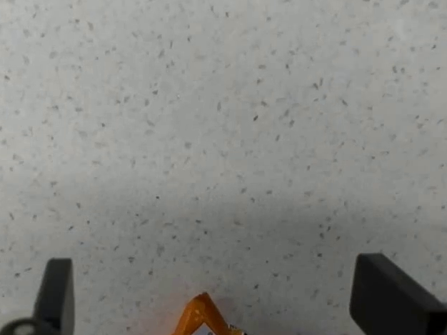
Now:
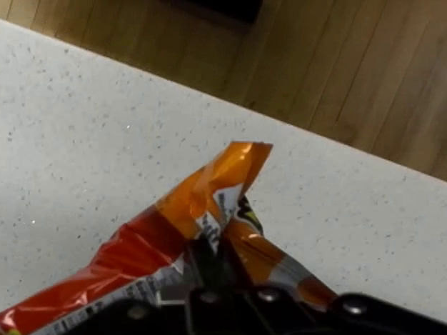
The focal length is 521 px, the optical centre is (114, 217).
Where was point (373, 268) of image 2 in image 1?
out of view
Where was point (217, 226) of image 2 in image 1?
moved
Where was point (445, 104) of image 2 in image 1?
out of view
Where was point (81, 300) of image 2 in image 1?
moved
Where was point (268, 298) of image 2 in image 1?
on the gripper
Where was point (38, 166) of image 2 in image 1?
out of view
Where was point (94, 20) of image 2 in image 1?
out of view
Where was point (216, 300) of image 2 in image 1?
on the gripper
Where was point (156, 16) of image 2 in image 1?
out of view
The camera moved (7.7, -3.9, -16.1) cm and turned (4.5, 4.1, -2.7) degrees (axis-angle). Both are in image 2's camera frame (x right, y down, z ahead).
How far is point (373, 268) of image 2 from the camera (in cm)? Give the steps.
Same point in image 1: out of view, so can't triangulate
Depth ~ 43.1 cm
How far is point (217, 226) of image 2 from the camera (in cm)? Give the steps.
Same point in image 1: it moved, so can't triangulate
Depth ~ 16.2 cm
